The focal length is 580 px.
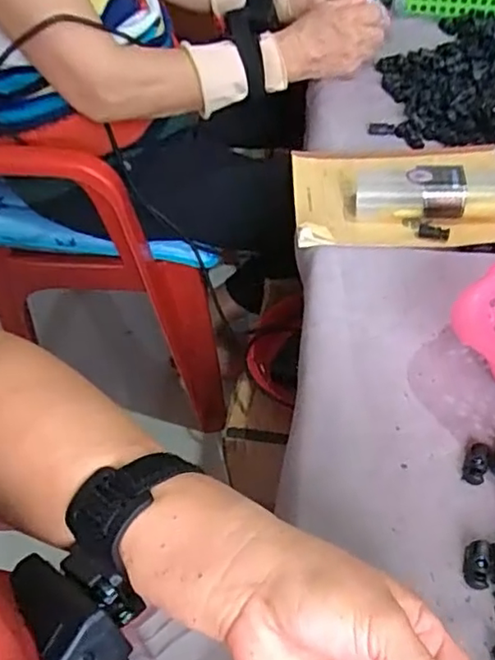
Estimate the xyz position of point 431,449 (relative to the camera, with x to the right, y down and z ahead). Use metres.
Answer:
(0.123, 0.080, 0.369)

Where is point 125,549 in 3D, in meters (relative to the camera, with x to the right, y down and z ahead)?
(-0.056, 0.102, 0.268)

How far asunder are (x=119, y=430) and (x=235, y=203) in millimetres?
596

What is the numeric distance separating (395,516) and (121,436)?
6.69 inches

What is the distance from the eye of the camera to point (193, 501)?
0.883 feet

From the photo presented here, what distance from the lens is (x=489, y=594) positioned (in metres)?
0.298

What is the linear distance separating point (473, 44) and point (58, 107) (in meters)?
0.484

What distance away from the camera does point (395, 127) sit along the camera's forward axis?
2.176ft

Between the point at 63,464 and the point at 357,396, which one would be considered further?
the point at 357,396

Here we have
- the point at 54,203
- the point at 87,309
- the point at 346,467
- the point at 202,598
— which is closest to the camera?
the point at 202,598

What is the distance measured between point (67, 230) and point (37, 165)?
0.167 meters

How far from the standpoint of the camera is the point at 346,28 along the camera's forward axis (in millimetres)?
730

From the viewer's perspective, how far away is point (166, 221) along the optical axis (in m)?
0.857

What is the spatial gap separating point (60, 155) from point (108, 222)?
0.100m

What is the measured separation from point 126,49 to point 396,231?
1.151 ft

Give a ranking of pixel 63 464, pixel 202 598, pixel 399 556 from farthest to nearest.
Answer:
pixel 399 556, pixel 63 464, pixel 202 598

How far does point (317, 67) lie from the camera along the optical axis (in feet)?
2.442

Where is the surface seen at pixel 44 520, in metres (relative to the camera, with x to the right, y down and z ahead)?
(-0.097, 0.095, 0.292)

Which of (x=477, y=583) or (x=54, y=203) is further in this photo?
(x=54, y=203)

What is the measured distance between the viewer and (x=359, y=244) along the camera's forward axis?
1.749 feet

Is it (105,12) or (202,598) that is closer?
(202,598)

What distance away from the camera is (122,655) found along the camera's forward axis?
0.257 metres

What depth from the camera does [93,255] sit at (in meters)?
0.864
